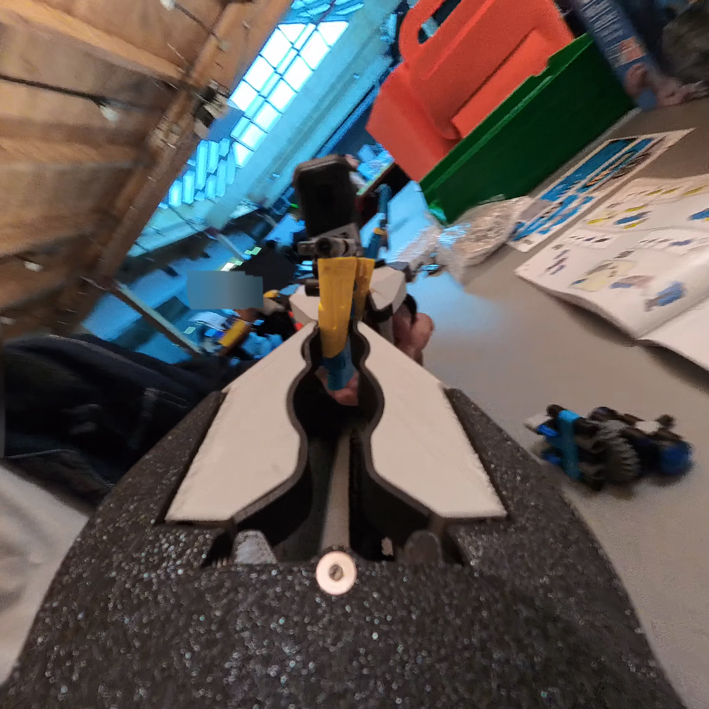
Prompt: Is distance camera to the point at [238, 34] smaller than 180 cm? (yes/no)
Response: no

Prompt: Range to the point at [218, 388]? I need it in cm.
Response: 45.2 cm

Prompt: The point at [384, 244] or the orange plastic carrier at pixel [460, 63]: which one is nearer the camera?
Response: the orange plastic carrier at pixel [460, 63]

